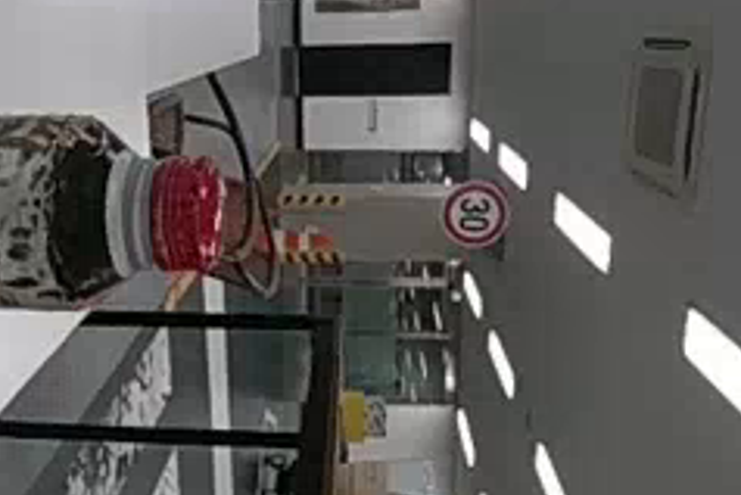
The red cap located at (188, 213) is roughly 2.3 cm across.
A ruler laid along the red cap located at (188, 213) would read about 3.7 cm.
From the viewpoint of this photo, the red cap located at (188, 213) is 21.6 cm away.
